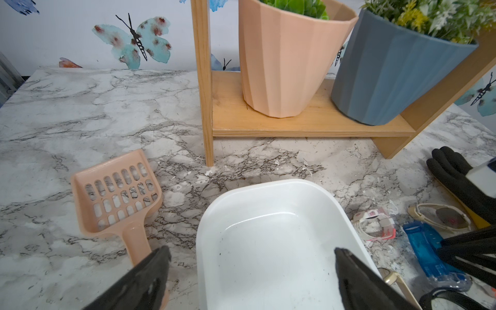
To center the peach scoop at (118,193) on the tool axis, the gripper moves 18.3 cm to the left and 6.1 cm down.
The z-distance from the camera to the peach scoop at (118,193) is 24.0 cm.
